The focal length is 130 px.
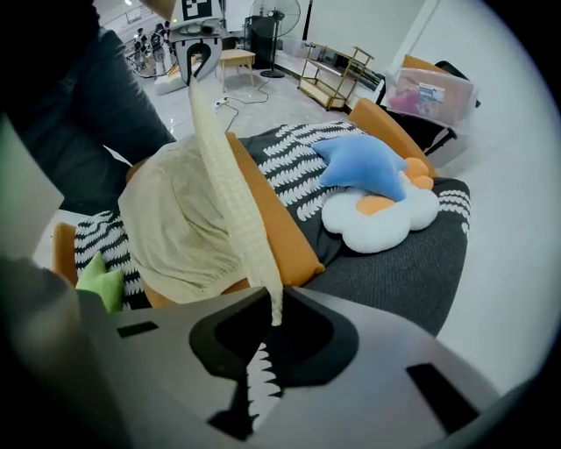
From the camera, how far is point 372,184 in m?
0.329

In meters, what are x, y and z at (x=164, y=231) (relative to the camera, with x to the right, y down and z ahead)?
(-0.201, 0.017, 0.188)

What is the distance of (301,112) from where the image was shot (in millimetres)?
1191

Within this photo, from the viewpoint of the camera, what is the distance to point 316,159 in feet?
1.488

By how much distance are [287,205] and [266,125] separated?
3.540 feet

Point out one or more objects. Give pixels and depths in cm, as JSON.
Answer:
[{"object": "orange cushion", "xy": [283, 234], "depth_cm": 28.6}]

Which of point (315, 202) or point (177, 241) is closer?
point (177, 241)

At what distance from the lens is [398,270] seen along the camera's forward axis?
0.171m

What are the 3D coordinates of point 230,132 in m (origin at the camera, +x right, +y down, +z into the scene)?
(-0.162, -0.293, 0.370)

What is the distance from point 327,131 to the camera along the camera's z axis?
54.1 centimetres

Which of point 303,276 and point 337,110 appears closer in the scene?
point 303,276

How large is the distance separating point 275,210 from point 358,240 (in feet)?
0.659

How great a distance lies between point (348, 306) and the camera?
0.065m

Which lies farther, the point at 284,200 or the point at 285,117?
the point at 285,117

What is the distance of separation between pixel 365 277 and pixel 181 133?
1.658 meters

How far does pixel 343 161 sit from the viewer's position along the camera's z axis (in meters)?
0.338

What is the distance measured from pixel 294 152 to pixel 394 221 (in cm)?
37.6

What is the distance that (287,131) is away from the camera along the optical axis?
46.4 cm
